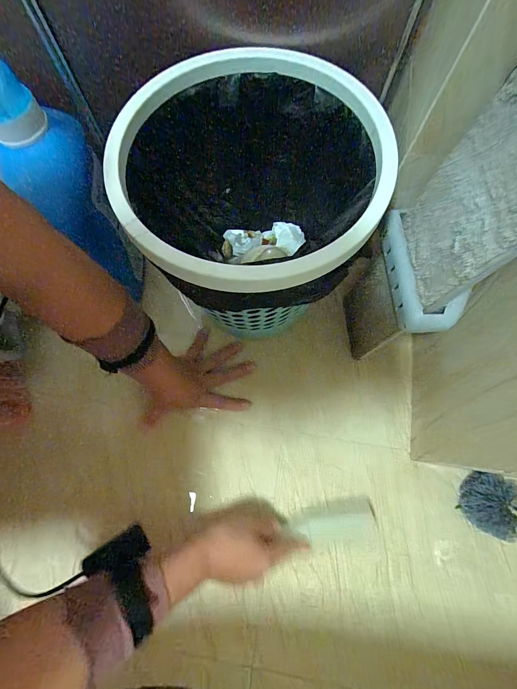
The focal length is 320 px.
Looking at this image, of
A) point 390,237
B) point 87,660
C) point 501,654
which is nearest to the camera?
point 87,660

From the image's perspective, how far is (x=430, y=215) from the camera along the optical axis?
12.16 inches

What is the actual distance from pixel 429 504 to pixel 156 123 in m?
0.59

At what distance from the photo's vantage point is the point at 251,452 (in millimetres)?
493

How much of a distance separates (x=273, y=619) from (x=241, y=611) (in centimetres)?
4.4

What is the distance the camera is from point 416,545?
0.44 meters

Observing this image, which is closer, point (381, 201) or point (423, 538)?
point (381, 201)

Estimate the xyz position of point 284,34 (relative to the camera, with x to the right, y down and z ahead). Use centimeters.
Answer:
(2.5, -30.0, 31.7)

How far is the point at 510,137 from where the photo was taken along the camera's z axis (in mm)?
220

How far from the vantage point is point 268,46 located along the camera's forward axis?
1.112ft

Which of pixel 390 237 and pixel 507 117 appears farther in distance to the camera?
pixel 390 237

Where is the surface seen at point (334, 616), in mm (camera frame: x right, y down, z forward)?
(100, 357, 425)

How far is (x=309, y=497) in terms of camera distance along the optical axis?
46.9 cm

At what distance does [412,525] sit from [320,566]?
13.9 centimetres

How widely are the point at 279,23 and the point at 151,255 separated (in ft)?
0.79

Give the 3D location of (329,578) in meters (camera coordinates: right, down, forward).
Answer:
(0.095, 0.314, 0.434)

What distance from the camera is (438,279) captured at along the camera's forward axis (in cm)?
29.8

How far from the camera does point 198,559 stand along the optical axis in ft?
1.18

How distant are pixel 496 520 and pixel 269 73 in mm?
595

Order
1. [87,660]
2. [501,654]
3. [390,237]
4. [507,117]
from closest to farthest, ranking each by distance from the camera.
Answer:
[507,117] < [87,660] < [390,237] < [501,654]

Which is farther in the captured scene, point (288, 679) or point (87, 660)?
point (288, 679)

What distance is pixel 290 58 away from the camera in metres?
0.34

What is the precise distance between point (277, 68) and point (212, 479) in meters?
0.53
